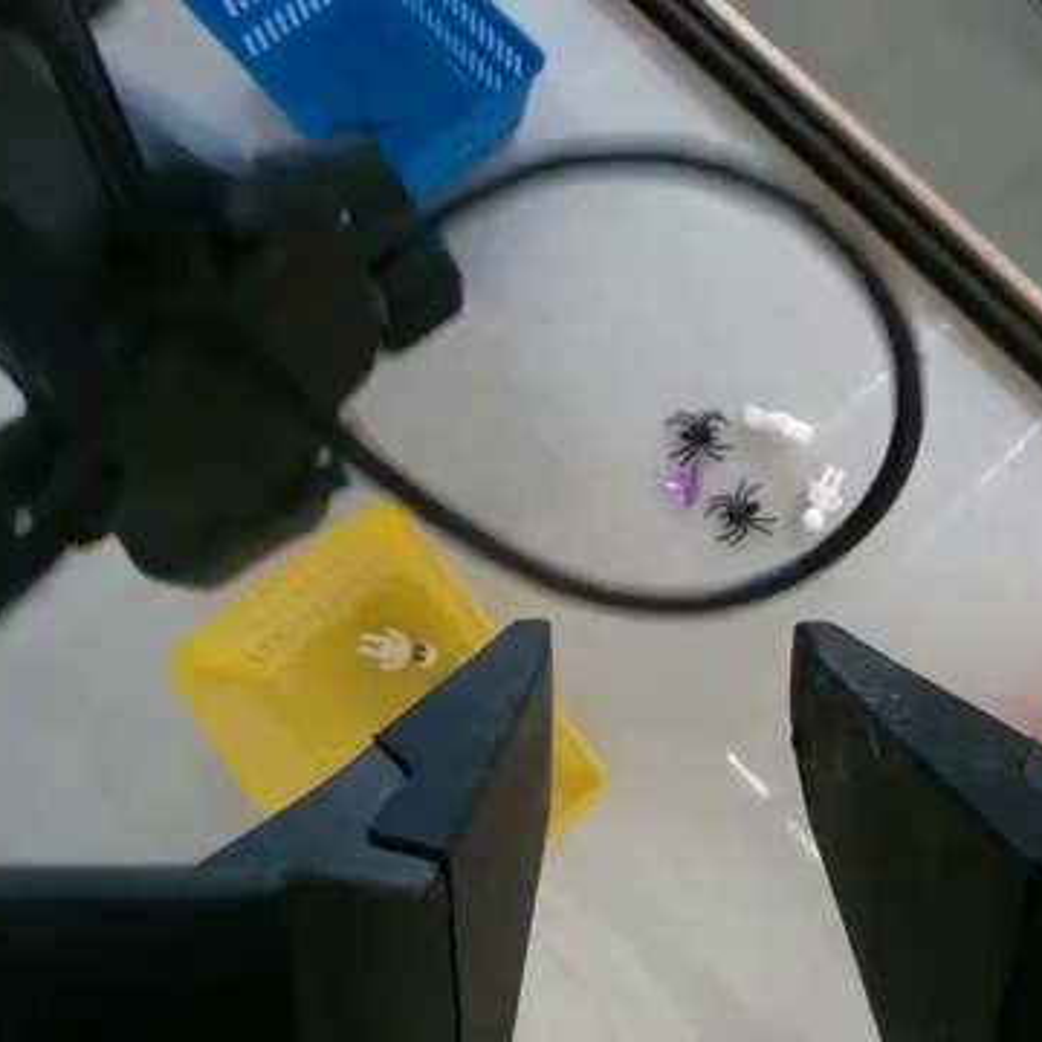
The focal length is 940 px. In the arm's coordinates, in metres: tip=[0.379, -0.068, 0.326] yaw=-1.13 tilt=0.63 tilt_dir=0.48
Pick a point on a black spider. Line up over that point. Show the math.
Black spider: pixel (736, 507)
Spot straight below the gripper: (650, 751)
Gap right in the picture: about 0.043 m
Gap up in the picture: about 0.114 m
Picture right, in the arm's axes = (cos(yaw), sin(yaw)) = (cos(-1.13), sin(-1.13)) = (0.427, -0.904)
Picture up, in the arm's axes = (-sin(yaw), cos(yaw)) = (0.904, 0.427)
Move = gap right * picture right + gap up * picture up = 0.043 * (0.427, -0.904) + 0.114 * (0.904, 0.427) = (0.121, 0.010) m
Target = tip + move = (0.379, -0.068) + (0.121, 0.010) = (0.500, -0.058) m
Distance to move = sqrt(0.121^2 + 0.010^2) = 0.121 m
Lined up before moving (within 0.02 m)? 0.121 >= 0.02, so no
